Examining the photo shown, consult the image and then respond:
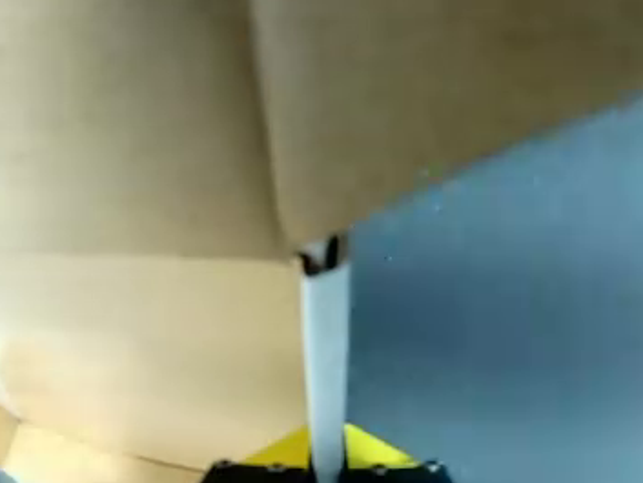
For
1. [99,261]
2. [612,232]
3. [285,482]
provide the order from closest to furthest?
1. [285,482]
2. [99,261]
3. [612,232]

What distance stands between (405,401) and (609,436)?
0.098m

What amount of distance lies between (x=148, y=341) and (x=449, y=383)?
11.3 centimetres

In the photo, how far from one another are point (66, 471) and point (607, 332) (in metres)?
0.263

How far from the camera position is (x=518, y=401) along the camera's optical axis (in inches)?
5.09

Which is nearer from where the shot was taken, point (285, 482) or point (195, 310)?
point (285, 482)

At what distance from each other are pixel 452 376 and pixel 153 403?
116mm

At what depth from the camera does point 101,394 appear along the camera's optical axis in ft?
0.411

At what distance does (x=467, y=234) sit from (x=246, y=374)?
94mm

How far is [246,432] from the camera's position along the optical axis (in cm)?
12.4

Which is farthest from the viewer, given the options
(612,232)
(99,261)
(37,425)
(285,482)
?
(37,425)

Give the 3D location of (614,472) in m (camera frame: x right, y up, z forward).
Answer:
(0.137, -0.102, 0.112)

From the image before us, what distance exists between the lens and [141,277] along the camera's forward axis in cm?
9.9

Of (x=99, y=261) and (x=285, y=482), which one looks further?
(x=99, y=261)

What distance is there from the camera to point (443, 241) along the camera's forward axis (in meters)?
0.140

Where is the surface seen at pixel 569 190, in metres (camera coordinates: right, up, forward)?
(0.096, 0.022, 0.125)

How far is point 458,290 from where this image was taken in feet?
0.453

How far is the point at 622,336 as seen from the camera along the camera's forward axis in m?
0.116

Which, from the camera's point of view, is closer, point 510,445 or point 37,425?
point 510,445

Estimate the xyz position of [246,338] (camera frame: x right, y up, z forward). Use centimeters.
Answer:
(-2.1, -2.7, 10.4)

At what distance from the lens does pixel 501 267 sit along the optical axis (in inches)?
5.24

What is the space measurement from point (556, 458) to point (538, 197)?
111mm

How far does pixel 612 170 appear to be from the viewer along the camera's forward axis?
119mm
